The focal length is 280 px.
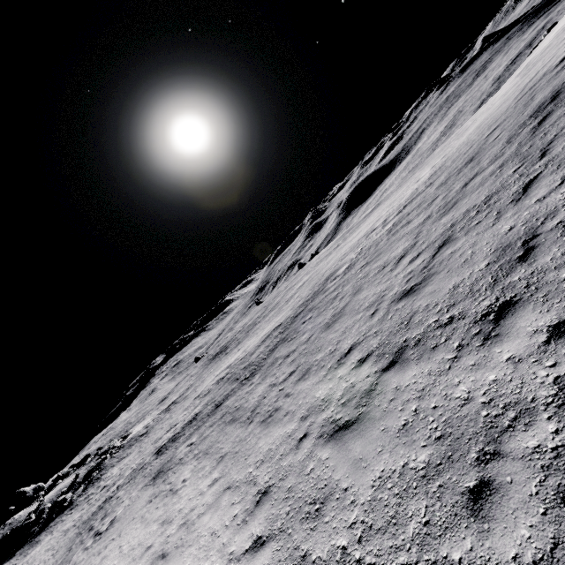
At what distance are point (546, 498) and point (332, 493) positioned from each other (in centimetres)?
291

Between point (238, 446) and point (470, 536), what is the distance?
25.5 ft

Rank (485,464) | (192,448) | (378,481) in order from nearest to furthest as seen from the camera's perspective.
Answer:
(485,464) → (378,481) → (192,448)

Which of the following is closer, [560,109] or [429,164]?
[560,109]

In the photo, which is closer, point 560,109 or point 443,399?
point 443,399

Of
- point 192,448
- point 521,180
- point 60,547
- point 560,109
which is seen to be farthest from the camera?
point 60,547

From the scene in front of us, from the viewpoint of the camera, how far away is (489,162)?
9.87 meters

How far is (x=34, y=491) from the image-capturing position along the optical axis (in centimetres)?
3919

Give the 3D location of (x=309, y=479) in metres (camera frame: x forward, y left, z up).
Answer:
(5.18, -0.49, -3.62)

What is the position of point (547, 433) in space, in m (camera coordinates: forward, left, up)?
(2.85, -2.68, -1.53)

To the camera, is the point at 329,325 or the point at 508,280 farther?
the point at 329,325

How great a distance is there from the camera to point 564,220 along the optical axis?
16.0ft

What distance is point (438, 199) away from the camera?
11.8 m

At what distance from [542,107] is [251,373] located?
1658 cm

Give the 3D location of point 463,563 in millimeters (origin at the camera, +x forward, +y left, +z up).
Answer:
(2619, -1674, -2607)

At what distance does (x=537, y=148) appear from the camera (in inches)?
301

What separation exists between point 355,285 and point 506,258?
7.18 meters

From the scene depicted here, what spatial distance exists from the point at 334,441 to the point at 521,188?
725 cm

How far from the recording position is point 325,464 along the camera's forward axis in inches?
203

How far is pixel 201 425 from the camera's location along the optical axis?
15.4 meters

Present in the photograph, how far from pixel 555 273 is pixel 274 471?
6.48 m

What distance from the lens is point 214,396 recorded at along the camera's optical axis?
19.5 m

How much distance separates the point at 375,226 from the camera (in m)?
19.3
